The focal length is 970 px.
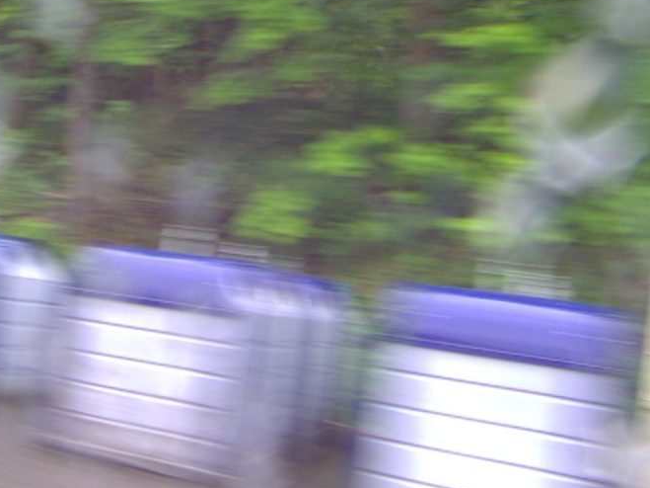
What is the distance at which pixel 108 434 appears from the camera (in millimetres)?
7448

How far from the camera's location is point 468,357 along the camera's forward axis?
6725mm

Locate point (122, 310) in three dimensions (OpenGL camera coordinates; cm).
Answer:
(-160, -51, -753)

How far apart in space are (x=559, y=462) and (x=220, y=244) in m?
9.72

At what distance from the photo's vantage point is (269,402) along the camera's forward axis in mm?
8057

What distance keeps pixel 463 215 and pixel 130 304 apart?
729 cm

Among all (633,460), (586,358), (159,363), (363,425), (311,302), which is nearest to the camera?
(586,358)

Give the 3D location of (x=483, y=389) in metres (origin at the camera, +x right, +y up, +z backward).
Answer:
(1.06, -0.96, -6.71)

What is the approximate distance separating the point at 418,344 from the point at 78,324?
8.87 feet

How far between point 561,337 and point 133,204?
10974 millimetres

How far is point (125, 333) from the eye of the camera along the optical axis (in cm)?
751

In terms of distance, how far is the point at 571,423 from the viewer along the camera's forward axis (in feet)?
21.3

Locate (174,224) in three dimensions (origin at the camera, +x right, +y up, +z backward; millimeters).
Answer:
(-2821, 336, -17904)

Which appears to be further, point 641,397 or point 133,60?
point 133,60

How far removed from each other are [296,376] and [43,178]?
1241 cm

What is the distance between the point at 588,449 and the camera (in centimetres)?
644

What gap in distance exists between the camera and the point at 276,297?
8.23 metres

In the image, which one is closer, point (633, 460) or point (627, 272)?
point (633, 460)

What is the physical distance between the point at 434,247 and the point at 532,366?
914 centimetres

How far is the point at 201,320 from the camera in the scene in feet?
24.1

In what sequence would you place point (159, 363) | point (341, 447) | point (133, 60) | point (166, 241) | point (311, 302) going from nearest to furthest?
point (159, 363) < point (311, 302) < point (341, 447) < point (133, 60) < point (166, 241)

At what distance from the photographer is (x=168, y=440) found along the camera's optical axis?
7237 mm

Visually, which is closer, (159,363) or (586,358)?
(586,358)
